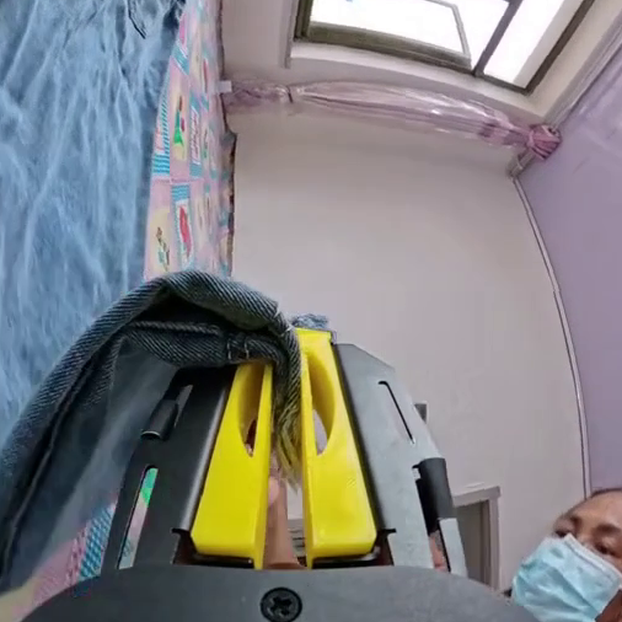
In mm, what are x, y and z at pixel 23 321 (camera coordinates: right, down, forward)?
(-180, 3, 171)

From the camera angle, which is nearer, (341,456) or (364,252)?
(341,456)

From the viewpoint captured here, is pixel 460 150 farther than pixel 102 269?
Yes

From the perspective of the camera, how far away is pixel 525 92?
78.76 inches

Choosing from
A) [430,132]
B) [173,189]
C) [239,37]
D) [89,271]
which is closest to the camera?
[89,271]

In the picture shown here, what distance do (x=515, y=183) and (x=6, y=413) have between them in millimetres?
3150

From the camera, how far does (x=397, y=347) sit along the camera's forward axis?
183.0 centimetres

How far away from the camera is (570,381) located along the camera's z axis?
196.5 cm

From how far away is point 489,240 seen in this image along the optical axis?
2.190 m

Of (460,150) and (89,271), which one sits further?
(460,150)

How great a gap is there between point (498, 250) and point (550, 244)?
1.656 feet

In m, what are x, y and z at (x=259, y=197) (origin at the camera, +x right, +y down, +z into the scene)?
(-0.301, -0.688, 2.010)

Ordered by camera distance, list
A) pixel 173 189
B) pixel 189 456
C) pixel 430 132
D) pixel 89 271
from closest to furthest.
1. pixel 189 456
2. pixel 89 271
3. pixel 173 189
4. pixel 430 132

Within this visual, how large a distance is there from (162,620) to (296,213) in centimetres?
206.9

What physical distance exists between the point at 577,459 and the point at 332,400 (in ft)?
8.806

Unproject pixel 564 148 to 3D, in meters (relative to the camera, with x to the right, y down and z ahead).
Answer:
(1.816, -1.196, 1.948)

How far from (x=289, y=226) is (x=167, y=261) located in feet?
4.517

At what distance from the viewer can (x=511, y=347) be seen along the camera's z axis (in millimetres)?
1954

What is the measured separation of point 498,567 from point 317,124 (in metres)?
2.970

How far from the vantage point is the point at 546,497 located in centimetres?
169.7

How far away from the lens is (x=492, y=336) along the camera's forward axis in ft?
6.406

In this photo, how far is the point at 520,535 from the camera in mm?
1603

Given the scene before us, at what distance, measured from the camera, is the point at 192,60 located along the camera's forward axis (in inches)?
32.34
